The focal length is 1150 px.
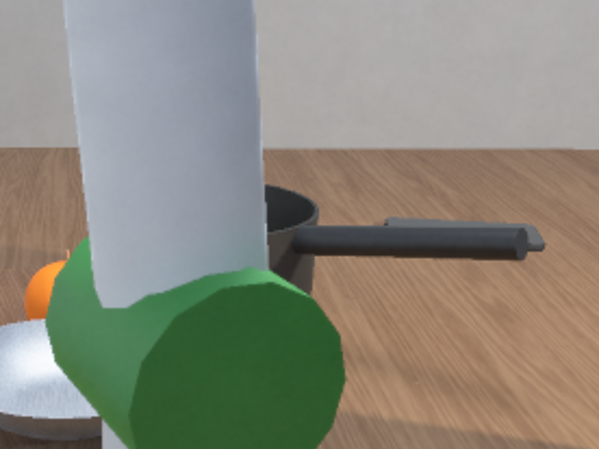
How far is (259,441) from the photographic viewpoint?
382 mm

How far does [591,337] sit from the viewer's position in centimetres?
93.9

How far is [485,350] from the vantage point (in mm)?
899

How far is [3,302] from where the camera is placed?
3.053ft

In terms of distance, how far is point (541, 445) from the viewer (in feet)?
2.455

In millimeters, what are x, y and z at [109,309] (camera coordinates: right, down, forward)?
(-64, 28, 382)

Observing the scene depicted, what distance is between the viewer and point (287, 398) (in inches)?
15.07

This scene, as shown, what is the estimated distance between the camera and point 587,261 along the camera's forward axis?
1.132m

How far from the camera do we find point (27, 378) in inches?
30.44

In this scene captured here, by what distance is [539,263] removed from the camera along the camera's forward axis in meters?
1.117
